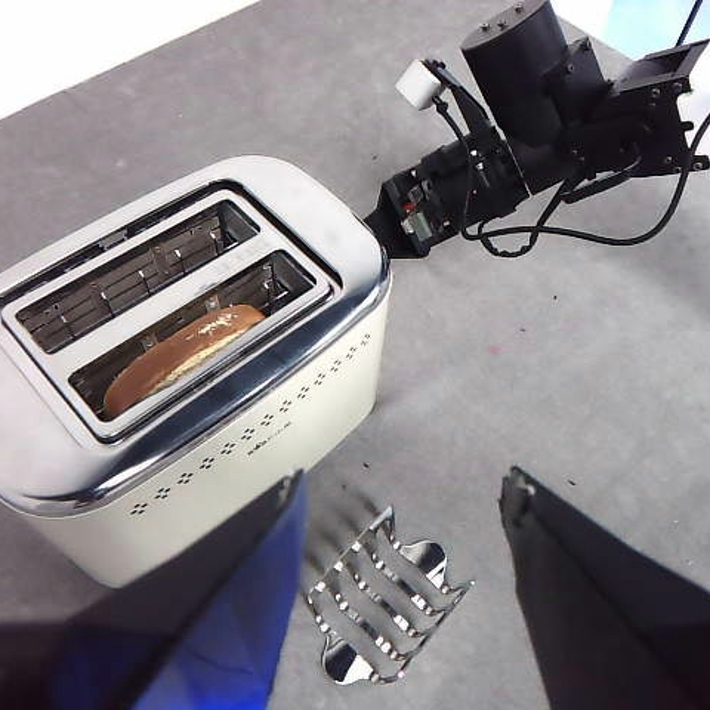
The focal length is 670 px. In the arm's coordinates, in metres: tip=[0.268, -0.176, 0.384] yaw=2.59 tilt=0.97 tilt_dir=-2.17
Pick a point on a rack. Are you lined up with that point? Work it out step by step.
Rack: pixel (379, 601)
Going straight down, the gripper lands: below the image
Gap right in the image: about 0.002 m
Gap up in the image: about 0.077 m
Image right, in the arm's axes = (cos(yaw), sin(yaw)) = (cos(2.59), sin(2.59)) = (-0.852, 0.524)
Image up, in the arm's axes = (-sin(yaw), cos(yaw)) = (-0.524, -0.852)
Move = gap right * image right + gap up * image up = 0.002 * (-0.852, 0.524) + 0.077 * (-0.524, -0.852) = (-0.042, -0.065) m
Target = tip + move = (0.268, -0.176) + (-0.042, -0.065) = (0.226, -0.241) m
Distance to move = sqrt((-0.042)^2 + (-0.065)^2) = 0.077 m
Lined up (within 0.02 m)? 0.077 >= 0.02, so no
